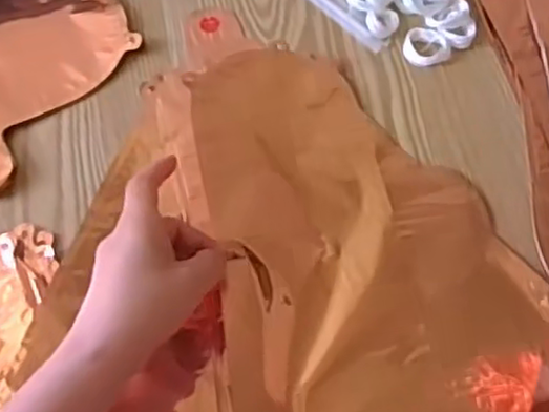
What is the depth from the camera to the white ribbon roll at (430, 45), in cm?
55.0
